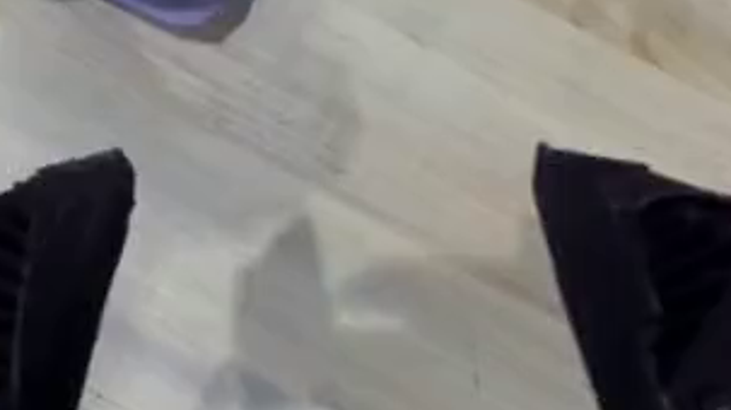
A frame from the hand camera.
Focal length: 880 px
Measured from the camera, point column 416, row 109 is 17.6 in away.
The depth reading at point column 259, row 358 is 17.3 in.
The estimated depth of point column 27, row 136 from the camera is 17.4 in.
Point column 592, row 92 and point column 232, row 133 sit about 7.2 in from each other.
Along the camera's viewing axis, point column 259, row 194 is 17.4 in out.
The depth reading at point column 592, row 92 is 17.7 in.
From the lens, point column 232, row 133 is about 17.5 in away.
